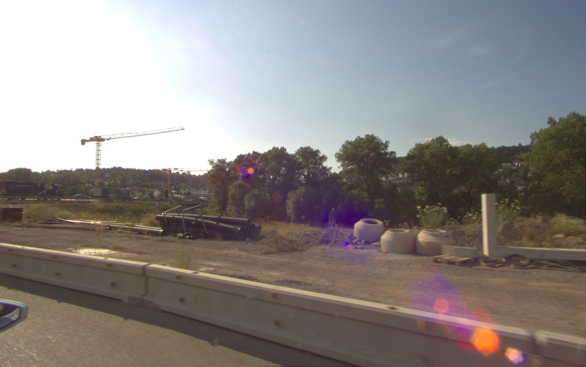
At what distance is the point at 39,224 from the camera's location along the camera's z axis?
64.1ft

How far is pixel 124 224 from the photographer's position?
713 inches

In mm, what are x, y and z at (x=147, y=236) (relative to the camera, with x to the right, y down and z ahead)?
(-7396, 2329, 15201)

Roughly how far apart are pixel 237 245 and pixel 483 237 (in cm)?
916

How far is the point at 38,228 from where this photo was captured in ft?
59.0

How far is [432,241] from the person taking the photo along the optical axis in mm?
9890

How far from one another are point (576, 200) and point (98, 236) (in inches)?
3911

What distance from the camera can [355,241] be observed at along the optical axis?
12602 millimetres

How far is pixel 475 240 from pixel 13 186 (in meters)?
89.8

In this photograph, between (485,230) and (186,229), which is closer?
(485,230)

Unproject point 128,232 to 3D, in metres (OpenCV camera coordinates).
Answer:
(-9.25, 2.33, 16.87)

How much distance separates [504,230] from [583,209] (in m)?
85.8

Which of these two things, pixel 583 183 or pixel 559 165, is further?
pixel 559 165

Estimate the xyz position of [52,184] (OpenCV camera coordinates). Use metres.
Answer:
(-61.98, -1.02, 77.15)

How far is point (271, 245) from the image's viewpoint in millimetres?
11804

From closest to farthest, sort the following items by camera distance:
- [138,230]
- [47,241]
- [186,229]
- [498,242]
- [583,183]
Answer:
[498,242], [47,241], [186,229], [138,230], [583,183]

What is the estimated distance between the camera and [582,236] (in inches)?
367

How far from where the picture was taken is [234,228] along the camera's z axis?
45.2 ft

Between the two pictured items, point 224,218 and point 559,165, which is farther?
point 559,165

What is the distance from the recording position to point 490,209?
353 inches

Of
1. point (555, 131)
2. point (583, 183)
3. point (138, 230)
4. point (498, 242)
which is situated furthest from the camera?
point (555, 131)

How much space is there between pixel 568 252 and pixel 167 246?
1286 centimetres

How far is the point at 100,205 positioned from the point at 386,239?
88.2 meters
